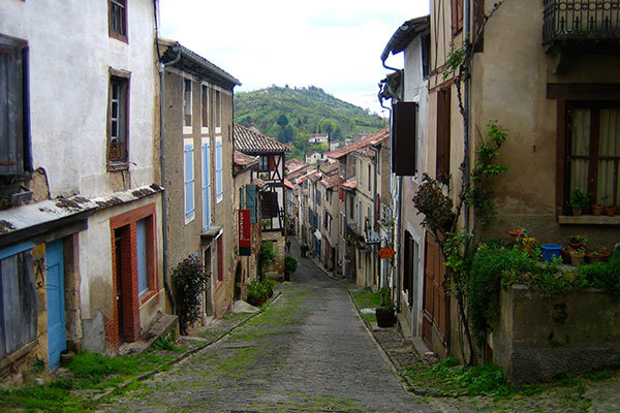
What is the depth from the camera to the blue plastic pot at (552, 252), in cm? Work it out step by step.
Edges: (540, 251), (562, 251)
Real size parallel to the image plane ≈ 29.4 cm
Apparent size = 562 - 540 = 22 px
Focal length ≈ 650 px
Depth = focal length · real size / apparent size = 650 · 29.4 / 22 = 868.6 cm
